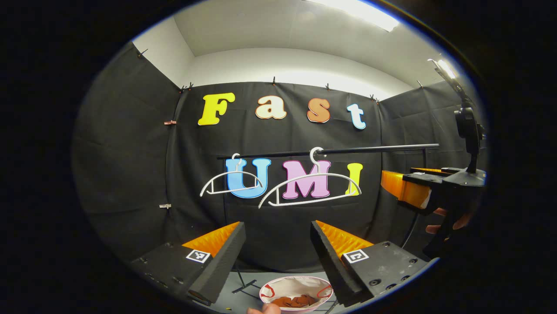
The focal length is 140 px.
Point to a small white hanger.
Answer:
(230, 181)

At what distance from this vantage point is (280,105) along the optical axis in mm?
1055

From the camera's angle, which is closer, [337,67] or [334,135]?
[334,135]

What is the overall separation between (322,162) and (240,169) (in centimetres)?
58.1

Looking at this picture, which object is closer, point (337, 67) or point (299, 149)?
point (299, 149)

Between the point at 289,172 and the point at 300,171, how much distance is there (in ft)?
0.266

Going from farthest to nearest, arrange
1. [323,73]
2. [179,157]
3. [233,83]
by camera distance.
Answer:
[323,73]
[233,83]
[179,157]

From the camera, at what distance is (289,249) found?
2.813 ft

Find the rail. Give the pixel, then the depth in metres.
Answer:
[330, 151], 0.418 metres

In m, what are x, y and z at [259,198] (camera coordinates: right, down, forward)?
(-0.126, 0.308, 0.902)

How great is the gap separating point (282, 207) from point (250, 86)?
1.138m

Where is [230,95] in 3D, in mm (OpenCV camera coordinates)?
(-398, -600, 1014)

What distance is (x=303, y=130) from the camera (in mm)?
1047

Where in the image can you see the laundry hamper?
[297,293]

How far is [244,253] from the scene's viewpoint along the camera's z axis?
0.843m

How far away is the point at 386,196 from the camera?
0.932m

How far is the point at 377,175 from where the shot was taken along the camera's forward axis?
1006mm

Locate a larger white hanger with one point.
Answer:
[317, 174]

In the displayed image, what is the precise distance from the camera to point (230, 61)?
1.179m

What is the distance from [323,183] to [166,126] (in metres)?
1.324

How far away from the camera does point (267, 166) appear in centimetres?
94.4
